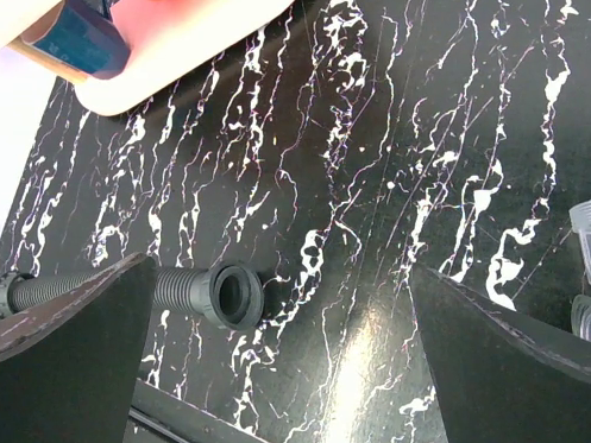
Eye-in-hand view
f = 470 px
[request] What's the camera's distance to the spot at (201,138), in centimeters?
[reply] around 55.8 centimeters
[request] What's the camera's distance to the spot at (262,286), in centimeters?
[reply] around 46.9 centimeters
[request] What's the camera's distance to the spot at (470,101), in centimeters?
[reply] around 41.4 centimeters
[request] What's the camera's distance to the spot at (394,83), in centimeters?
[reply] around 45.3 centimeters
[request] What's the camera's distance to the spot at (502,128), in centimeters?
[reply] around 39.6 centimeters
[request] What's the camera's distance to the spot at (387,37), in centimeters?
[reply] around 47.0 centimeters
